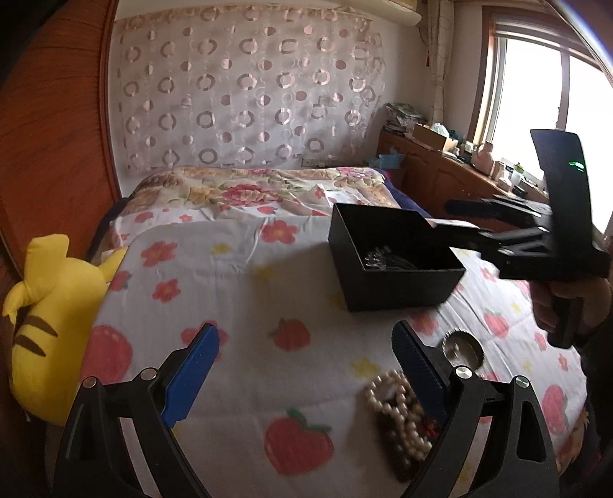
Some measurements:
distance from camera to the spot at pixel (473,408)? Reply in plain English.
The camera sees the spot at pixel (473,408) at a depth of 46 mm.
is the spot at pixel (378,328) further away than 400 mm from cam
Nope
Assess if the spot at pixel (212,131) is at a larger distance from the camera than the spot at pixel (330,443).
Yep
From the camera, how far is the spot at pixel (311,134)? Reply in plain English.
The camera is separated from the spot at pixel (311,134) by 1849 mm.
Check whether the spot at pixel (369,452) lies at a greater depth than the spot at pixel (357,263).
Nope
